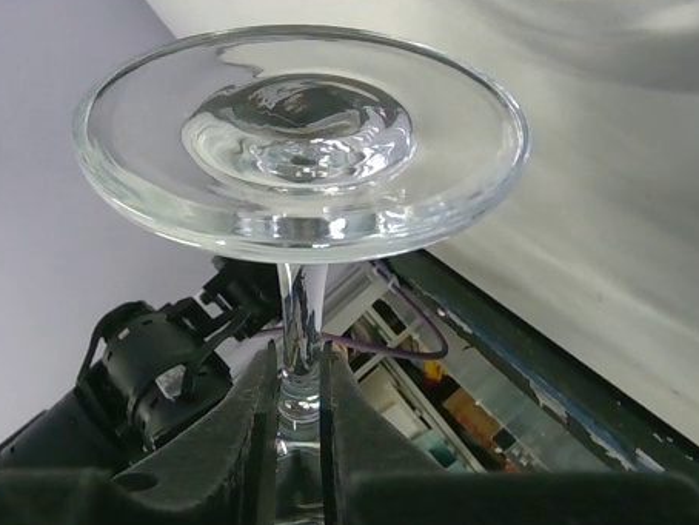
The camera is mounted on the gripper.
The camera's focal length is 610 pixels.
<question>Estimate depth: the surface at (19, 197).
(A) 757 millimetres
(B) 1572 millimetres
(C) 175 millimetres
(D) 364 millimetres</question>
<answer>A</answer>
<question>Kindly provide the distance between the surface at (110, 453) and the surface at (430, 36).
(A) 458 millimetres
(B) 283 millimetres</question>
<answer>B</answer>
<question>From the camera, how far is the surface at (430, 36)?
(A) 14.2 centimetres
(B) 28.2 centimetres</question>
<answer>A</answer>
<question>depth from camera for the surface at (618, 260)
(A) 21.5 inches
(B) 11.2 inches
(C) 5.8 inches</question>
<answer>C</answer>
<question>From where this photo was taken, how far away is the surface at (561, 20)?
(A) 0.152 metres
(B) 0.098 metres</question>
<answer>B</answer>
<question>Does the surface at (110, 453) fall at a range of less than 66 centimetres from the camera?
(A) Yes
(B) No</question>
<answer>A</answer>
